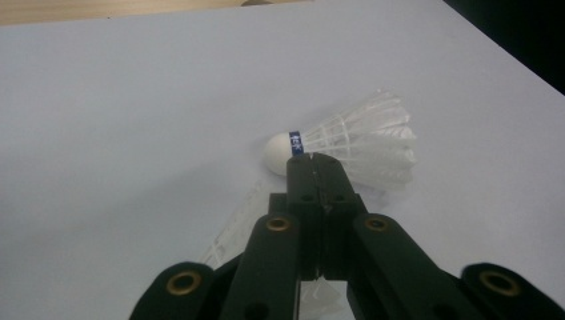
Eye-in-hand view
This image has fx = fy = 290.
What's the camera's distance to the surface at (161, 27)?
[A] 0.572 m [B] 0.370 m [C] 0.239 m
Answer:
C
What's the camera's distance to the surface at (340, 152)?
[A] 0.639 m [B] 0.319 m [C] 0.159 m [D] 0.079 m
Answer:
C
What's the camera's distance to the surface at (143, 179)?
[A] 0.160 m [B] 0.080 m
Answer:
A
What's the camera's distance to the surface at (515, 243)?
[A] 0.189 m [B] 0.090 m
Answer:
A
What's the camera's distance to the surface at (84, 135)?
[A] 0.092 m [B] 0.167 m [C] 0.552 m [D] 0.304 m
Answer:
B
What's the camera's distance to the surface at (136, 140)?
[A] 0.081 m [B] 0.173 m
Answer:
B
